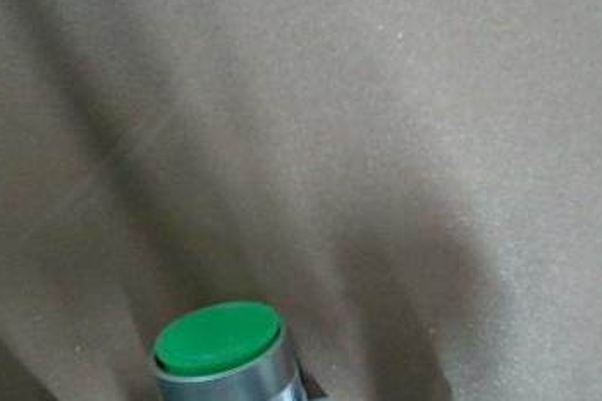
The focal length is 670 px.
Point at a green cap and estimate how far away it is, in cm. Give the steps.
Position in the image: (215, 339)
Edges: (155, 354), (280, 323)
Span in the image = √((280 − 155)² + (354 − 323)²) = 129 px
Physical span ≈ 2.4 cm
Distance from the camera = focal length × physical span ÷ span in the image = 670 × 2.4 ÷ 129 = 12.5 cm
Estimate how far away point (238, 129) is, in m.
0.128
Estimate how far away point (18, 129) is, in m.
0.126
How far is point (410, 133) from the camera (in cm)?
13.1
